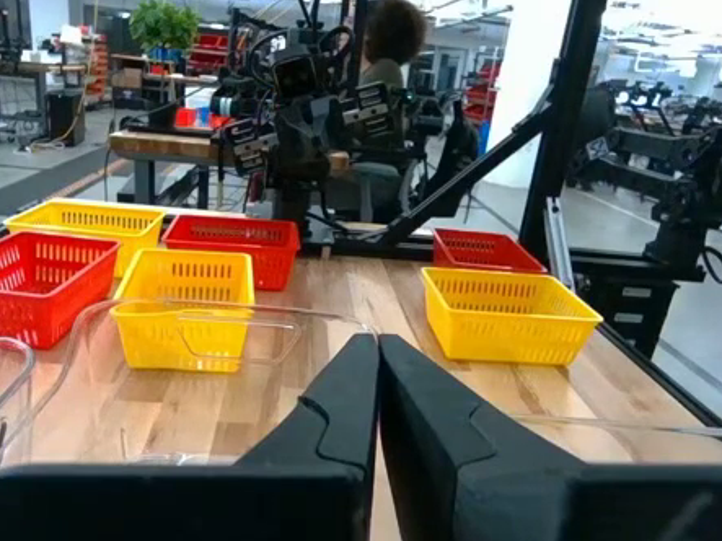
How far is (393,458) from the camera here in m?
0.087

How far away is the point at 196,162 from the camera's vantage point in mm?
1718

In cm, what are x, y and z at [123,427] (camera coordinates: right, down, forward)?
(-17.0, 11.2, 36.7)

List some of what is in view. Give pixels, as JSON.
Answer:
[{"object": "baskets", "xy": [186, 313]}]

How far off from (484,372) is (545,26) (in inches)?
177.60

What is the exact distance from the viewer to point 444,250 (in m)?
0.672

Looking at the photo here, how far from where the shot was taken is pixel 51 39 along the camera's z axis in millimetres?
4323

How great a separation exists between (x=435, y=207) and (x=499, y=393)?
0.366 metres

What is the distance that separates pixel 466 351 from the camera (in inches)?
20.46

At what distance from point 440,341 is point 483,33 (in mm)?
4527

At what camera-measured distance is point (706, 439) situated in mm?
445

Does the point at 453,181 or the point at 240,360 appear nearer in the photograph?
the point at 240,360

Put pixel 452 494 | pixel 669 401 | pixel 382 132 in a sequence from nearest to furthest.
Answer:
pixel 452 494 < pixel 669 401 < pixel 382 132

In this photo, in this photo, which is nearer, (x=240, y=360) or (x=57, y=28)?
(x=240, y=360)

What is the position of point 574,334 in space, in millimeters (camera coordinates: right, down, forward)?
(204, 62, 515)

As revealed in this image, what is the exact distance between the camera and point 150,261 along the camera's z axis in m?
0.529

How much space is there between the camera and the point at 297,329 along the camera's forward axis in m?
0.543

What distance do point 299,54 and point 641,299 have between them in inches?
25.59
